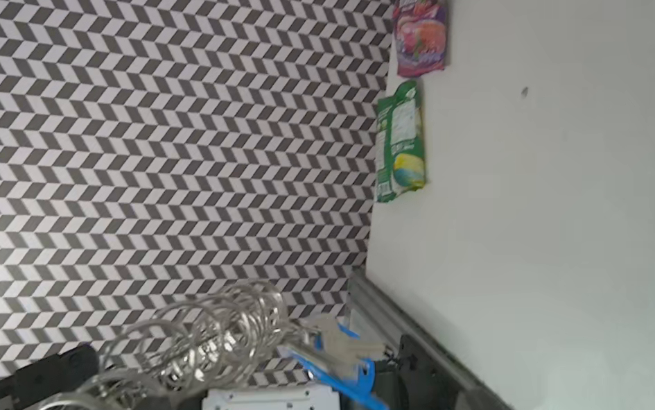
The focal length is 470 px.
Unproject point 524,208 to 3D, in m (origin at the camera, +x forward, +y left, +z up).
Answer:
(0.512, -0.203, 0.000)

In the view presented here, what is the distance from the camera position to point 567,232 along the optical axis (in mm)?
466

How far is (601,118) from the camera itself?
431 millimetres

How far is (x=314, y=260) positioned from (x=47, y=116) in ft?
1.59

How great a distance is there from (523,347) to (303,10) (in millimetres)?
536

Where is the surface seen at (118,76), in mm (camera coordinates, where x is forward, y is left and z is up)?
(653, 312, 179)

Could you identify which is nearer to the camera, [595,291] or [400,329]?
[595,291]

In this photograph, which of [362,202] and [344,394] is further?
[362,202]

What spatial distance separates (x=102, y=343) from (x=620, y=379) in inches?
26.80

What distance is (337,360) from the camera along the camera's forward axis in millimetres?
575

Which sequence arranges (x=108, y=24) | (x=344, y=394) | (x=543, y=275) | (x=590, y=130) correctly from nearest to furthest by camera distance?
(x=590, y=130) < (x=543, y=275) < (x=344, y=394) < (x=108, y=24)

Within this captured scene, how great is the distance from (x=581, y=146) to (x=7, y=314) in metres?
0.78

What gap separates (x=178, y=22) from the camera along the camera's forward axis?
0.67 metres

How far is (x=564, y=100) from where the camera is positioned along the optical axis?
18.30 inches

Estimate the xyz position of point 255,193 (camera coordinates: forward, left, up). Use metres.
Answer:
(0.776, 0.121, 0.020)

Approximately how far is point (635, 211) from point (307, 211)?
0.50 meters

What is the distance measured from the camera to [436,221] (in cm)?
64.6

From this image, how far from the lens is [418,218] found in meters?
0.69

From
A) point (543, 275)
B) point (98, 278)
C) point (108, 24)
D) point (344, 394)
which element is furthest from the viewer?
point (98, 278)

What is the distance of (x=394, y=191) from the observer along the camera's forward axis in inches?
27.87

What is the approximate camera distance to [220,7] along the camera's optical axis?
0.68 metres

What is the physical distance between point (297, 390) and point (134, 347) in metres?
0.34

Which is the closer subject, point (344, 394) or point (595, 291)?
point (595, 291)
